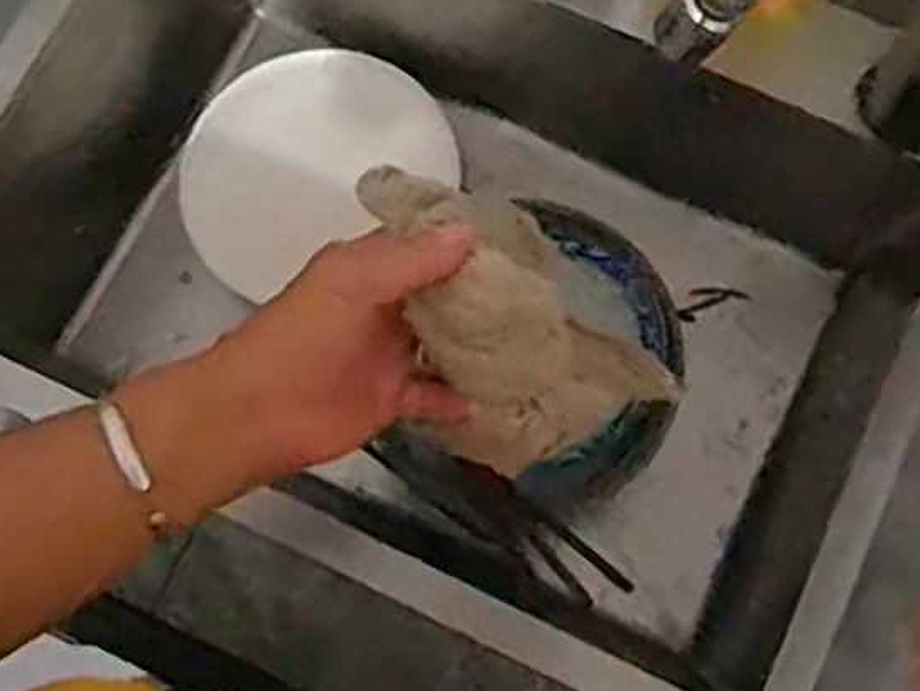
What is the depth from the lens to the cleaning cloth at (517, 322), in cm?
46.1
